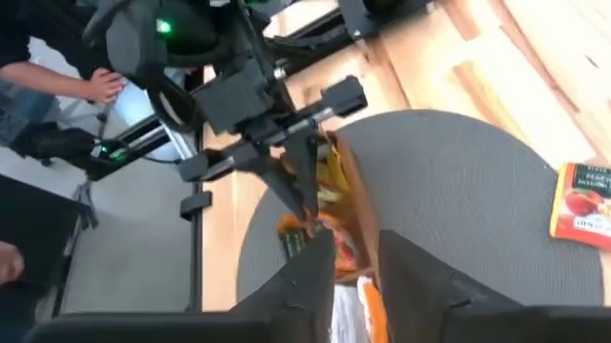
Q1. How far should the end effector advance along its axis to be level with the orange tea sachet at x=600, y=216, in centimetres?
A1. Approx. 15.8 centimeters.

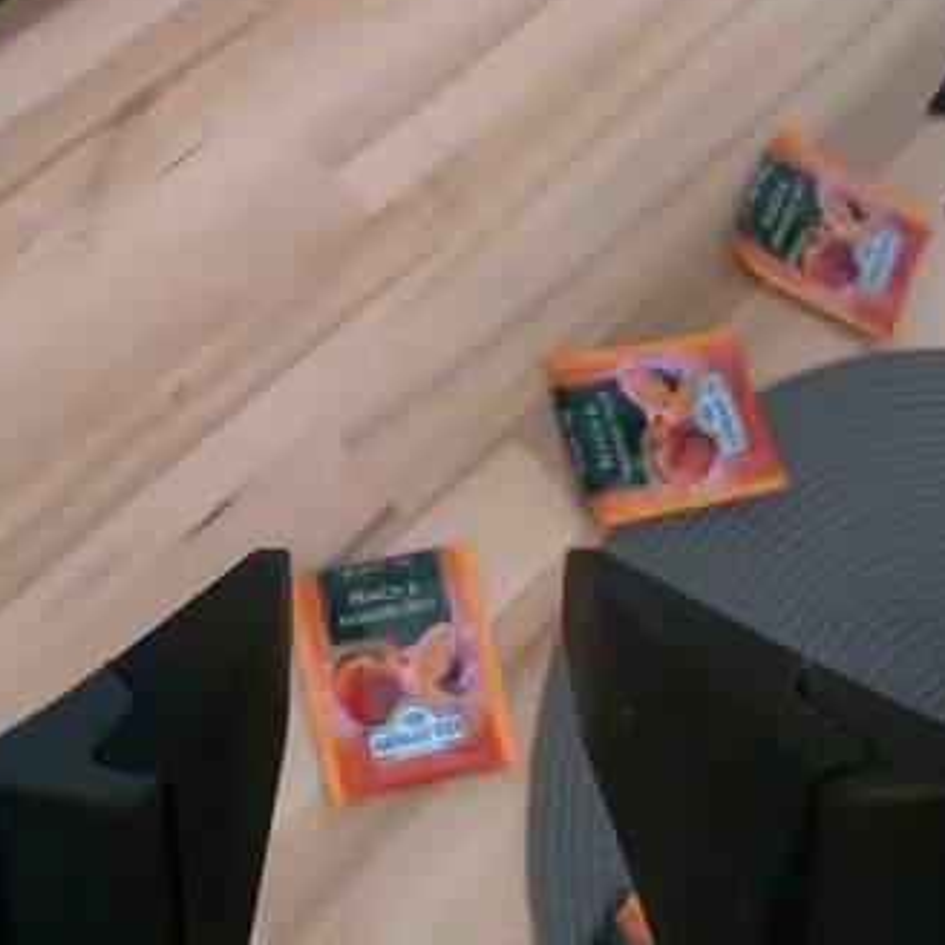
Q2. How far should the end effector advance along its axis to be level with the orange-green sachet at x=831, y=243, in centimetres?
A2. Approx. 28.1 centimeters.

